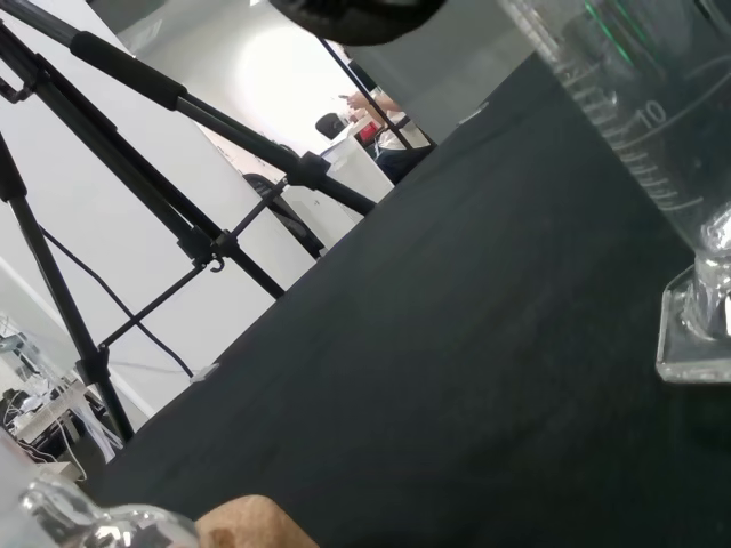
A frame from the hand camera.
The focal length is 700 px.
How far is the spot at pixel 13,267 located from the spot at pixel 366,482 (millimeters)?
The distance is about 2261 millimeters.

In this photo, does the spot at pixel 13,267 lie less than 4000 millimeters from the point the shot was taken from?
Yes

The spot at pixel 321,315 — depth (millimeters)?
I'd say 461 millimeters.

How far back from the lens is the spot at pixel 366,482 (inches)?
Looks like 8.3 inches.

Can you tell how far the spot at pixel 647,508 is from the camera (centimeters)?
Close to 12.4 centimeters.

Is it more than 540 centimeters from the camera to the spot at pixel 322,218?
No

